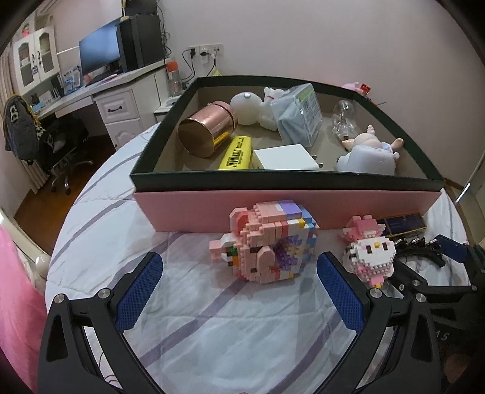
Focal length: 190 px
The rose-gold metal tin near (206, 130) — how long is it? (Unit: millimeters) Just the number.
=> 62
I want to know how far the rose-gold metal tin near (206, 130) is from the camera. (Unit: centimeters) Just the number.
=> 16.1
